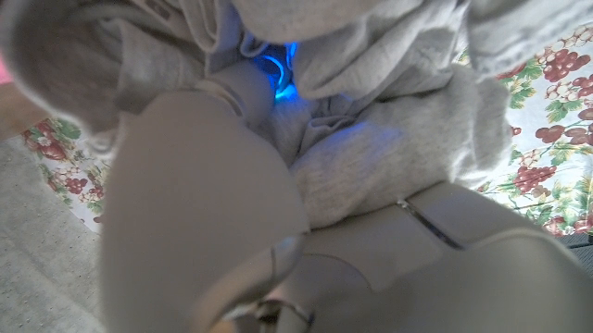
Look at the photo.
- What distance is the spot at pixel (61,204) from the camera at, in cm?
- 84.3 centimeters
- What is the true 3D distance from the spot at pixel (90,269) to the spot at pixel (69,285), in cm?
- 7.7 centimeters
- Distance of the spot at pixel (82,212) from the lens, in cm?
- 86.3 centimeters
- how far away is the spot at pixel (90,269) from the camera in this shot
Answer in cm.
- 83.0 centimeters
